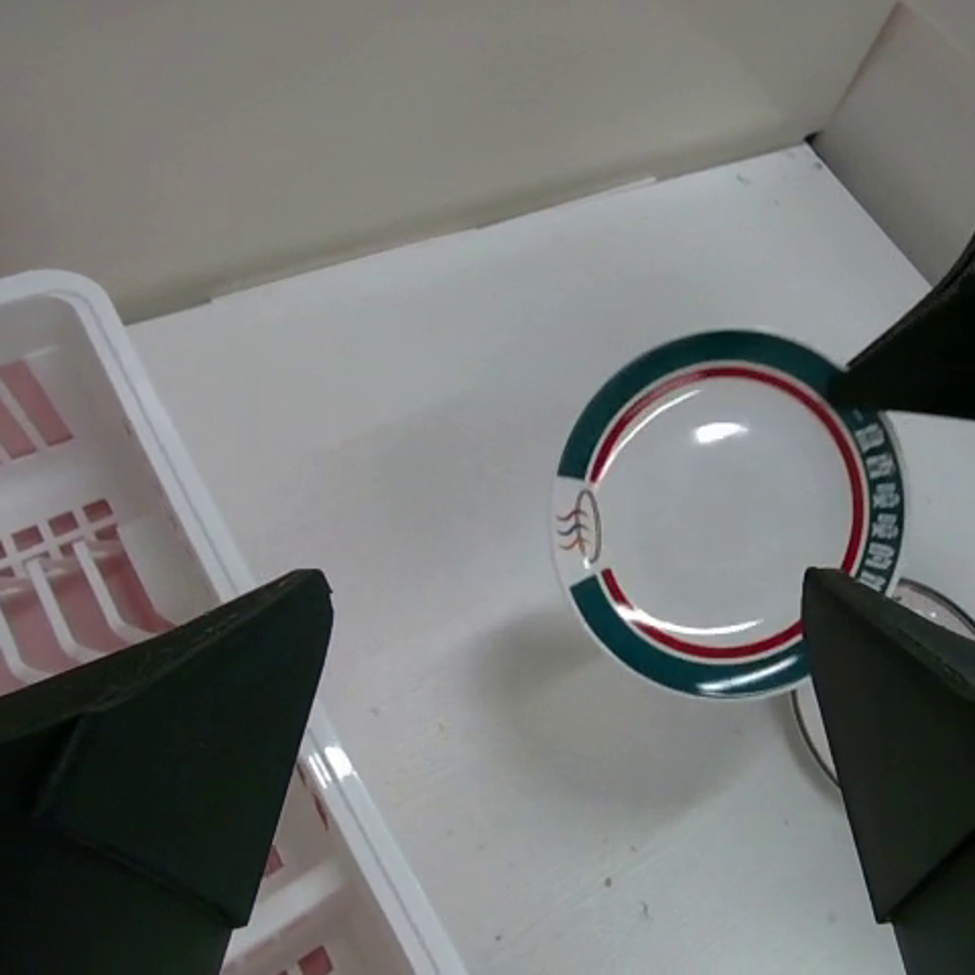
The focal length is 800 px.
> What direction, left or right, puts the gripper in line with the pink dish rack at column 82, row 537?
Confirmed: left.
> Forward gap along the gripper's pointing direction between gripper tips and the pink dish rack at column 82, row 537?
I'd say 0.200 meters.
